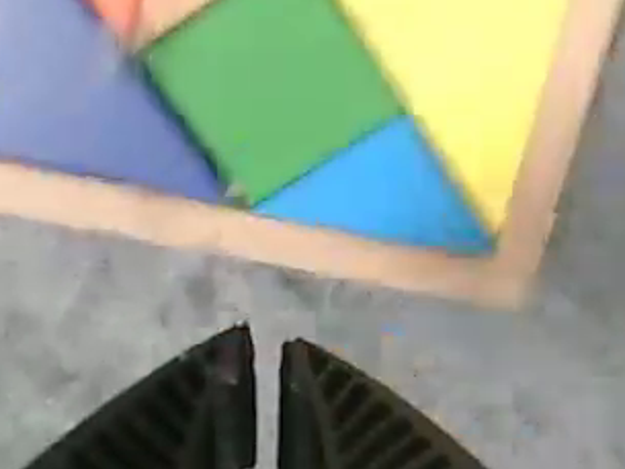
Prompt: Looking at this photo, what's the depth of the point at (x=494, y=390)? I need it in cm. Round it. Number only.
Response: 20

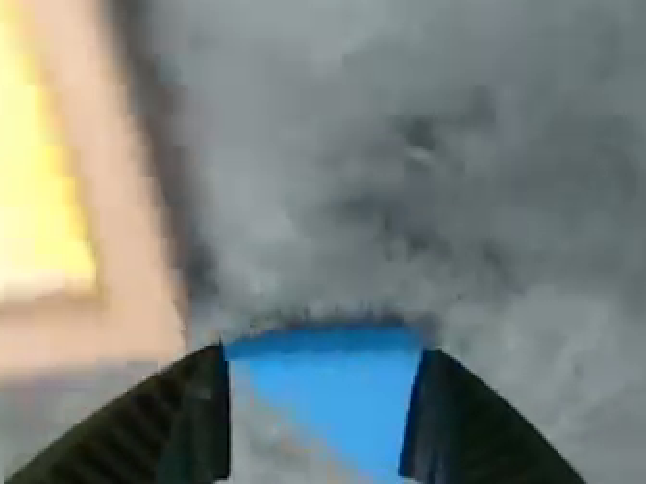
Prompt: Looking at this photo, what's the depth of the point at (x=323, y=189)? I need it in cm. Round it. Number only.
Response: 13

